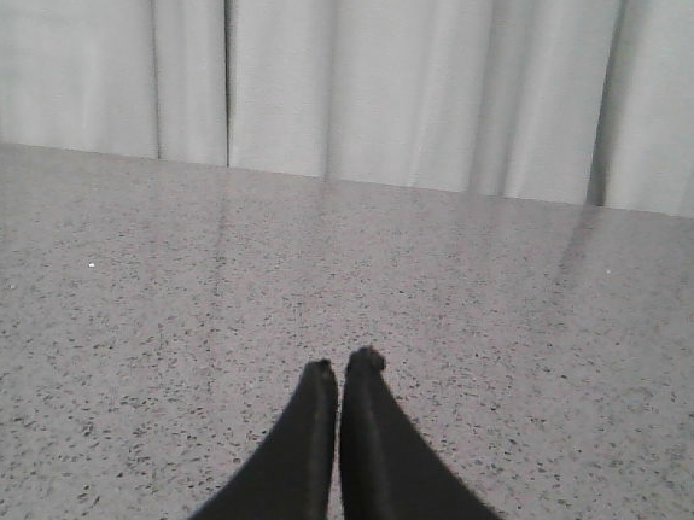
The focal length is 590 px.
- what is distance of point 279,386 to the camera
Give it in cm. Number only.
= 29.0
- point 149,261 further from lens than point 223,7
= no
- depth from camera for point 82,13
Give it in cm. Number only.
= 54.9
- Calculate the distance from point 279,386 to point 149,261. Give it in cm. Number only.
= 16.2
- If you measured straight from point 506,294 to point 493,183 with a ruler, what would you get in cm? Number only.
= 26.7
